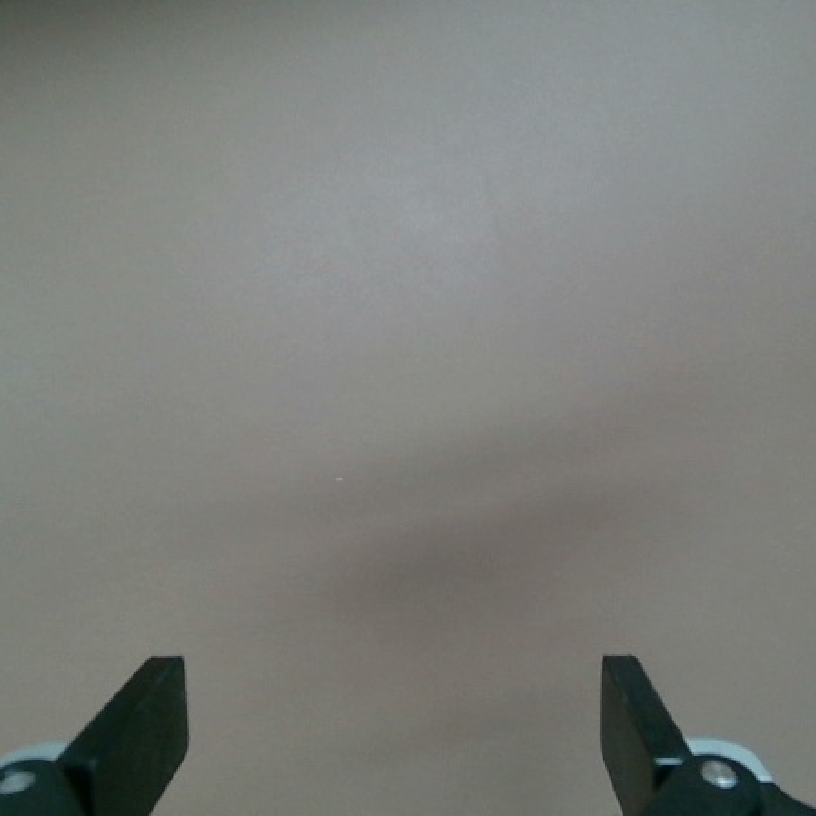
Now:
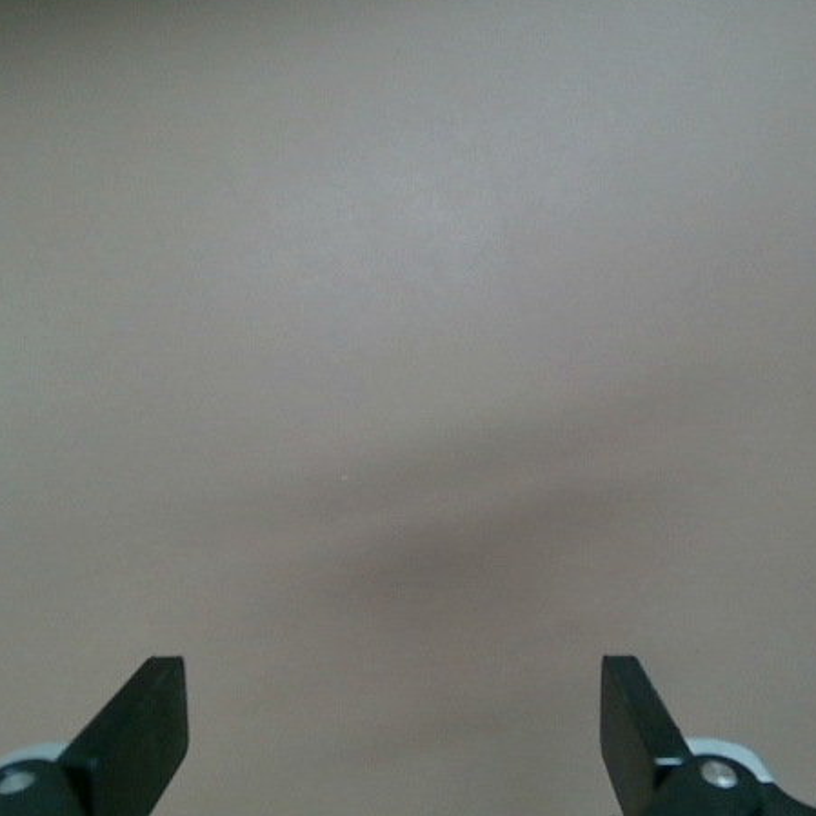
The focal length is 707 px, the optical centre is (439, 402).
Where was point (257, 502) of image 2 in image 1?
[255, 503]
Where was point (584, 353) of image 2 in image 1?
[581, 353]
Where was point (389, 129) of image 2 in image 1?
[385, 131]
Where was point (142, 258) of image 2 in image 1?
[140, 261]
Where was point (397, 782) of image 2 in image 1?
[396, 783]
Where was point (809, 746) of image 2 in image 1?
[809, 745]
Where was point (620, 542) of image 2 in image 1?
[618, 542]
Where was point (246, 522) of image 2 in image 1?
[244, 523]
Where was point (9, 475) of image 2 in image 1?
[9, 477]
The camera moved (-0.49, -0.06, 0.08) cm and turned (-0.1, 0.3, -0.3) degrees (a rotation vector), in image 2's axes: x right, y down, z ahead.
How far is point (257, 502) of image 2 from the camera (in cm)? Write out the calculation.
Match in image 1: (255, 503)
Lens distortion: small
Without the rotation = (255, 503) rotated by (0.1, -0.3, 0.3) degrees = (251, 501)
Parallax in x = 251 - 257 = -6 px, too small to triangulate
Depth by eye ~ 57.3 cm
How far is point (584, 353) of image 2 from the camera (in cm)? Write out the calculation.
Match in image 1: (581, 353)
Lens distortion: small
Without the rotation = (581, 353) rotated by (0.1, -0.3, 0.3) degrees = (577, 353)
Parallax in x = 577 - 584 = -7 px, too small to triangulate
Depth by eye ~ 55.5 cm
